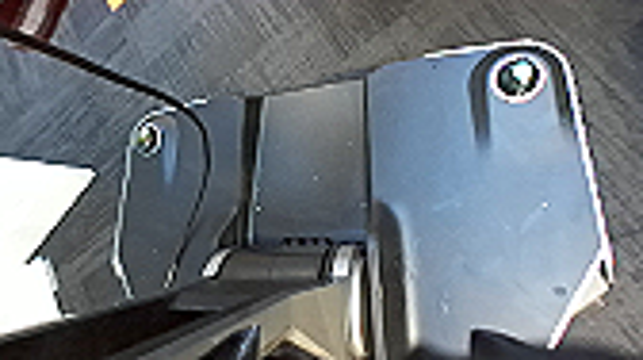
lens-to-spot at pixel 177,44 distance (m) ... 0.924
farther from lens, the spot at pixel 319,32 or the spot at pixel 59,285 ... spot at pixel 59,285
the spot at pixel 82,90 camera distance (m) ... 1.025
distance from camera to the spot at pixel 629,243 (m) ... 0.528
